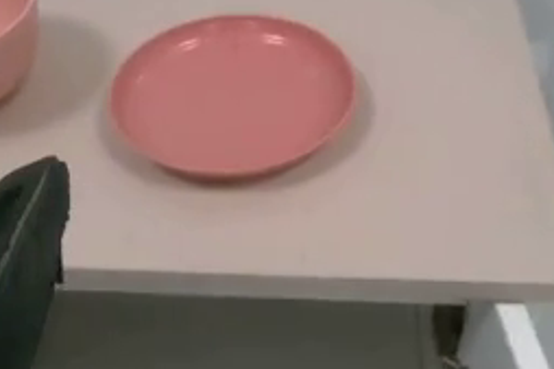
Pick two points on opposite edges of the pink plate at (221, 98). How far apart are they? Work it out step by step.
True size: about 17.2 cm
Opposite edges: (110, 98), (356, 98)
Size in pixels = 356 - 110 = 246 px
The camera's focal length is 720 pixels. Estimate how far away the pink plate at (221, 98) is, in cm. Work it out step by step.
Distance from the camera = focal length * true size / size in pixels = 720 * 17.2 / 246 = 50.3 cm
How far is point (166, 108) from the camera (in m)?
0.516
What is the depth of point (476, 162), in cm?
47.9
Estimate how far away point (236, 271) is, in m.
0.422
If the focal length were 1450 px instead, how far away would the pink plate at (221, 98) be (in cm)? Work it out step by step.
Distance from the camera = focal length * true size / size in pixels = 1450 * 17.2 / 246 = 101.4 cm
